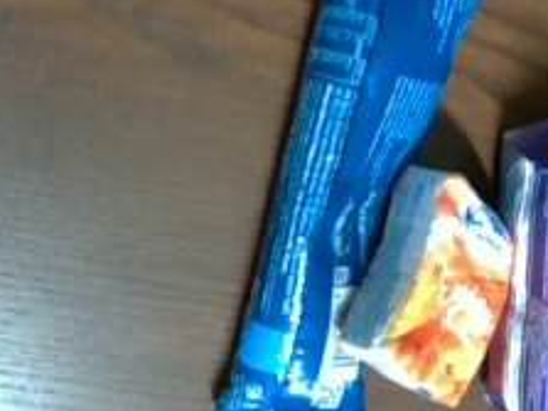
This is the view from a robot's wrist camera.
depth from camera for the spot at (286, 84)
Answer in m. A rough figure will do. Reply in plain English. Close to 0.29 meters.
How far does the camera sit from the spot at (468, 43)? Answer in m. A rough figure will do. Reply in plain English. The camera is 0.31 meters from the spot at (468, 43).
What's the distance to the spot at (205, 30) from the camera position? Answer in m. A rough figure will do. Reply in plain English. About 0.27 meters.
Give me the range from the camera to the spot at (360, 358). Answer in m. A rough figure will do. Reply in plain English. 0.28 meters from the camera.
What's the depth of the spot at (433, 345) in this frame? Answer in m. A rough figure will do. Reply in plain English. Its depth is about 0.29 meters.
